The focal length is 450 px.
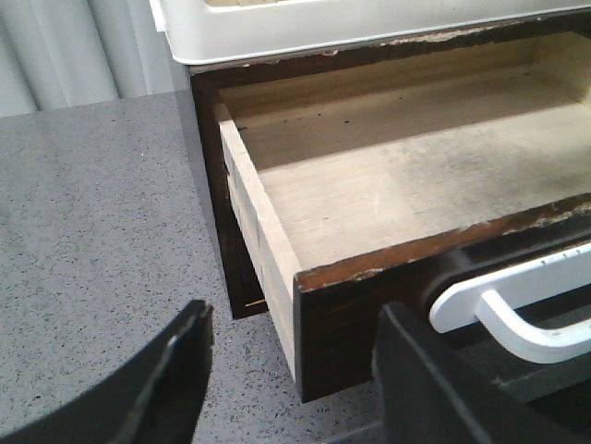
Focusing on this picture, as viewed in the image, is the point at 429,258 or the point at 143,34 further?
the point at 143,34

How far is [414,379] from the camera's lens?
87mm

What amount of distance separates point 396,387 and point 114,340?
0.33m

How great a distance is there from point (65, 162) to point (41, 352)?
30.9 centimetres

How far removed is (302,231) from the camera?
0.29 meters

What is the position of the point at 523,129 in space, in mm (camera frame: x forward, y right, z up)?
(366, 181, 59)

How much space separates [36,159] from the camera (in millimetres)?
606

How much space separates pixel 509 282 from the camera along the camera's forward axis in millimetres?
183

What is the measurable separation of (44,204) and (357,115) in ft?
1.22

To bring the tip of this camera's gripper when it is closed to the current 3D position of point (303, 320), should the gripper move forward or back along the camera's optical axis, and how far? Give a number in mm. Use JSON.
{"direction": "forward", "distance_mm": 47}

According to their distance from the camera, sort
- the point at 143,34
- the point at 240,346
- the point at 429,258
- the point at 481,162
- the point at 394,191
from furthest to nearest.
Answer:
the point at 143,34
the point at 240,346
the point at 481,162
the point at 394,191
the point at 429,258

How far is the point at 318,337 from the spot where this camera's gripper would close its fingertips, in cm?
6.0

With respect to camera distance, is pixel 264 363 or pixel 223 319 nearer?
pixel 264 363

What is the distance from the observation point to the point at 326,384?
0.645 ft

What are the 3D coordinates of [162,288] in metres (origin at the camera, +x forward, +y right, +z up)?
(0.413, -0.120, -0.076)

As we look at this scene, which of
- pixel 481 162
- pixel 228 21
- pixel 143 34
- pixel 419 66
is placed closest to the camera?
pixel 228 21

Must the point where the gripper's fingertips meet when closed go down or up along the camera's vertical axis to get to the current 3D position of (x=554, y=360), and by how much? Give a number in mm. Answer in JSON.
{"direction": "down", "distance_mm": 25}

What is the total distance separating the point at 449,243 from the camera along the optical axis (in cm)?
16.8

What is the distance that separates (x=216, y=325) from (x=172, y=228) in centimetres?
14.2

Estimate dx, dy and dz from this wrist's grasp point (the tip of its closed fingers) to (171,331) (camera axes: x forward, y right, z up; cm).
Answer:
(-2.5, -2.4, 0.8)

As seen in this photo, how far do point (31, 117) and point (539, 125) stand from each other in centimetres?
69.5

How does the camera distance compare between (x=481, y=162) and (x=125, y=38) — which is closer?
(x=481, y=162)

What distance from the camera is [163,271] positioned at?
43.0cm

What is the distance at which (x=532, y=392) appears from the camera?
0.33 meters

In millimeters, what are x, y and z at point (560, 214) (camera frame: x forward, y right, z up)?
(179, 103, -4)

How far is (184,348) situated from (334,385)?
130mm

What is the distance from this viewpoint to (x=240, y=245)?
1.091ft
